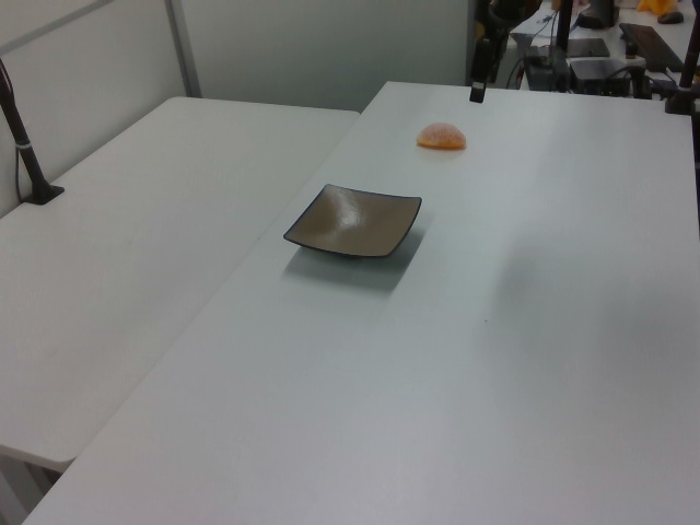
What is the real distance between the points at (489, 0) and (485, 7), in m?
0.01
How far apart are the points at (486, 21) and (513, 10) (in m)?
0.04
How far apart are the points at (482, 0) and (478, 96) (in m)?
0.14
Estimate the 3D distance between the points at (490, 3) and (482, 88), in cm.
12.5
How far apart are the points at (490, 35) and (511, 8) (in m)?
0.05
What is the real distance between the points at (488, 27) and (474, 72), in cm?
6.9
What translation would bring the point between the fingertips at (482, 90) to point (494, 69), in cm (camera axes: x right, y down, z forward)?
2.4, -3.9, 1.7
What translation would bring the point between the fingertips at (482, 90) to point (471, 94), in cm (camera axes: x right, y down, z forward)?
-2.6, 1.7, -4.1
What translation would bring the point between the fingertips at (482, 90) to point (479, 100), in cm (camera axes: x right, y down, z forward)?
-1.4, 2.8, -4.6
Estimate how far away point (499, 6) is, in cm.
98.5
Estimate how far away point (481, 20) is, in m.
1.01
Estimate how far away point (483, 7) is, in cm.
99.8
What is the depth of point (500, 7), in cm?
98.5
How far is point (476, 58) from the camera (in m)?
1.01
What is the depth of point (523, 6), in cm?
99.6
